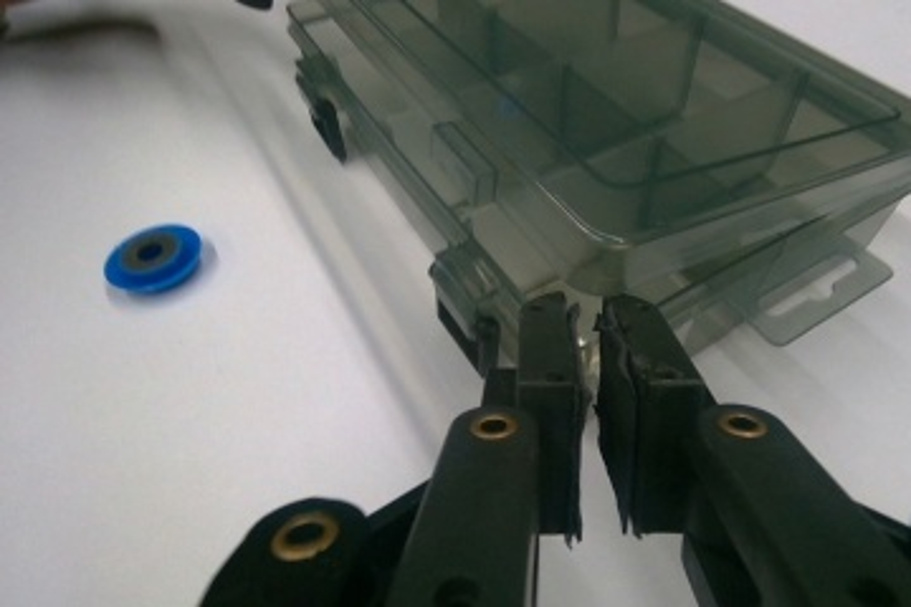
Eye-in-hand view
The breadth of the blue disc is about three centimetres.
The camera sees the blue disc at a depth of seventeen centimetres.
